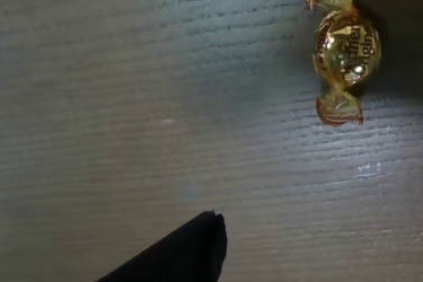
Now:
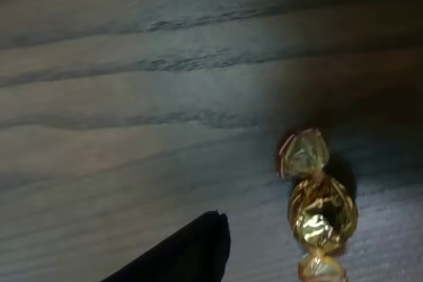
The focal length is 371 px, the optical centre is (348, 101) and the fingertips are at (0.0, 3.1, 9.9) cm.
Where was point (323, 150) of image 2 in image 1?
out of view
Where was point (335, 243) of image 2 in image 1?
[356, 74]
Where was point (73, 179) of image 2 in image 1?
out of view
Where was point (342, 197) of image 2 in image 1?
[369, 28]
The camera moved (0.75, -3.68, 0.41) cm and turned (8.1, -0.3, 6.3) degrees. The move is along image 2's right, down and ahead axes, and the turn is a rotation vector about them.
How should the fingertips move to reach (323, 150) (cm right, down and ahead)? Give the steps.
In image 1: out of view, so can't triangulate
Depth by eye ~ 11.6 cm
Right of the camera = (x - centre x) * depth / focal length = (323 - 348) * 11.6 / 371 = -0.8 cm
Down from the camera = (y - centre y) * depth / focal length = (150 - 101) * 11.6 / 371 = 1.5 cm
Offset = (right, down, depth) - fingertips = (-0.8, 1.5, 11.6) - (0.0, 3.1, 9.9) = (-0.8, -1.6, 1.7) cm
Between the fingers? no
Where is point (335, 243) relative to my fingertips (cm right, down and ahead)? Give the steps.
In image 1: (356, 74)
Lens distortion: small
Corrected for the turn = (356, 74) rotated by (-8.1, 0.3, -6.3) degrees = (358, 126)
Disparity in y = 126 - 243 = -117 px
Pixels from centre = 126 - 101 = 25 px
Depth = (focal length * move down - pixels from centre * move ahead) / disparity = (371 * (-3.68) - 25 * 0.41) / (-117) = (-1365.28 - 10.25) / (-117) = -1375.53 / (-117) = 11.8 cm
Right of the camera = (x - centre x) * depth / focal length = (335 - 348) * 11.8 / 371 = -0.4 cm
Down from the camera = (y - centre y) * depth / focal length = (243 - 101) * 11.8 / 371 = 4.5 cm
Offset = (right, down, depth) - fingertips = (-0.4, 4.5, 11.8) - (0.0, 3.1, 9.9) = (-0.4, 1.4, 1.9) cm
Between the fingers? no
